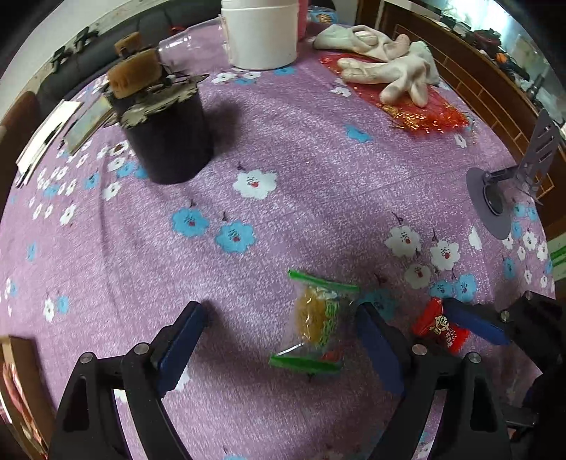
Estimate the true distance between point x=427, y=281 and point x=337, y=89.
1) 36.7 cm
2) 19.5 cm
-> 2
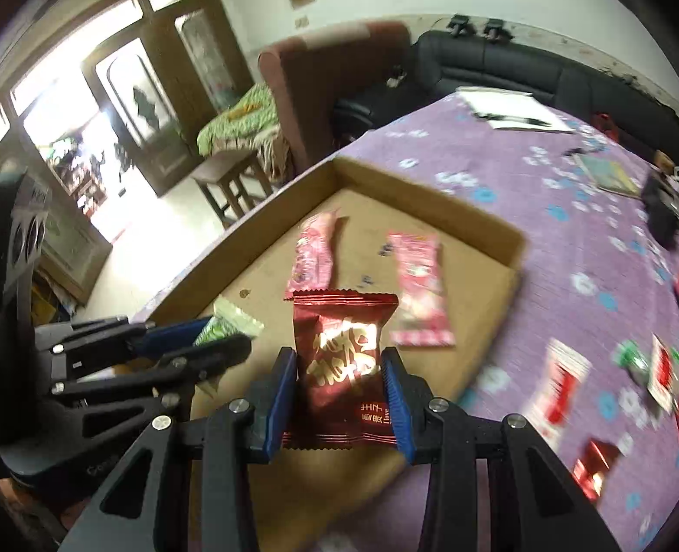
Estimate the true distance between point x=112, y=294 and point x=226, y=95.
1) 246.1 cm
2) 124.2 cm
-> 1
